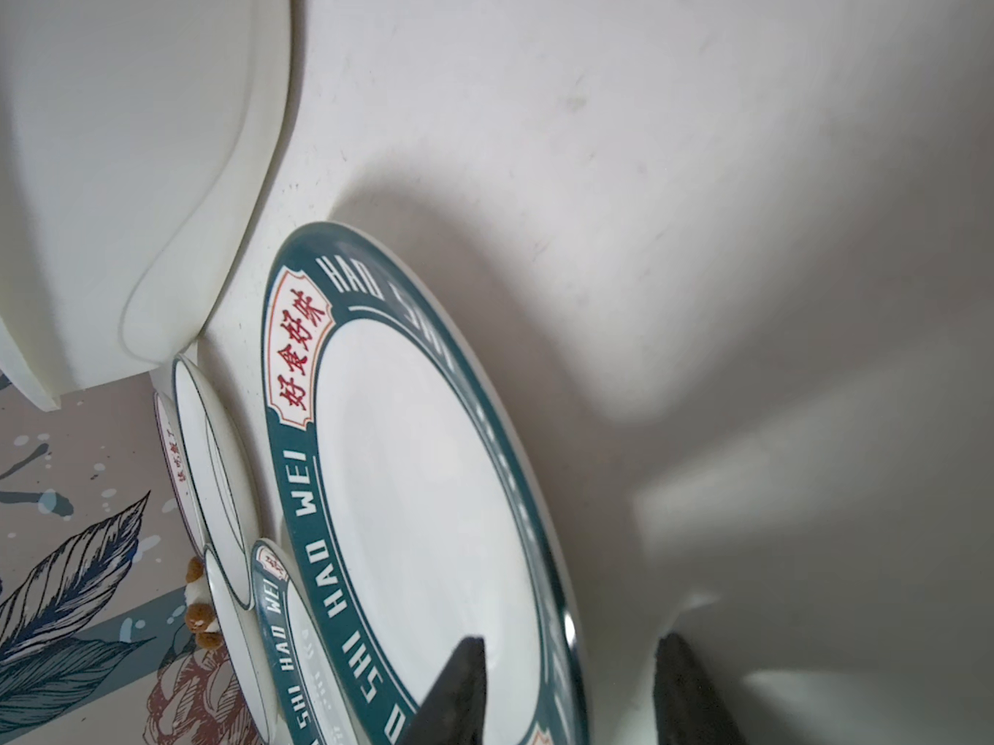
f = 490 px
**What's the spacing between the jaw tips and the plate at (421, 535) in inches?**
~2.9 inches

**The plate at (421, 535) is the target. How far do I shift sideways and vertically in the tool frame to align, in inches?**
1.7 inches to the left / 0.8 inches down

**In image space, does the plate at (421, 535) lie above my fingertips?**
yes

